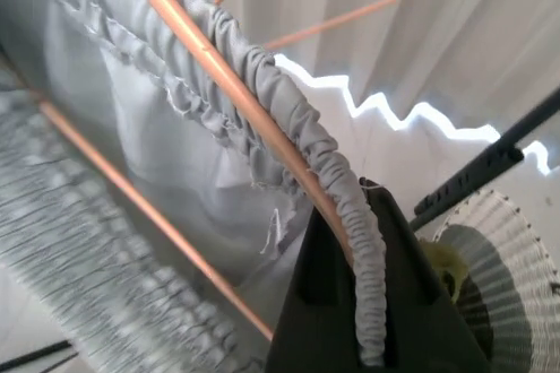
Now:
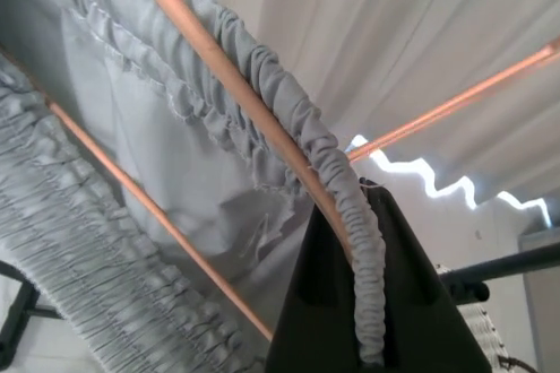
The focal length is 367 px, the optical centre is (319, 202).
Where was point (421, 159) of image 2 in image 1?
[488, 125]
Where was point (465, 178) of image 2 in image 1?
[537, 142]
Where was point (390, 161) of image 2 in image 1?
[456, 127]
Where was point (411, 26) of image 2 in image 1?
out of view
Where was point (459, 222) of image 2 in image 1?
[529, 187]
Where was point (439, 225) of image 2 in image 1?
[505, 189]
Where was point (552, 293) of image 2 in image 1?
out of view
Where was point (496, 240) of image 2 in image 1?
out of view
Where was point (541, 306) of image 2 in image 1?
out of view
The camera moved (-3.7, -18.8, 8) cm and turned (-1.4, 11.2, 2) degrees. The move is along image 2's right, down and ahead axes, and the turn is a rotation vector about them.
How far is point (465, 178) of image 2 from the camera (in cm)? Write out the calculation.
Match in image 1: (537, 142)
Lens distortion: small
With the camera's turn undone = (537, 142) rotated by (1.4, -11.2, -2) degrees = (448, 133)
Disparity in y = 133 - 178 = -45 px
Pixels from centre = 133 - 202 = -69 px
Depth = (focal length × move down - pixels from centre × move ahead) / disparity = (367 × (-18.8) - (-69) × 8) / (-45) = (-6899.6 - (-552)) / (-45) = -6347.6 / (-45) = 141.1 cm
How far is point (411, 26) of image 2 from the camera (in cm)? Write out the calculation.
Match in image 1: out of view, so can't triangulate
Estimated depth ≈ 81.0 cm
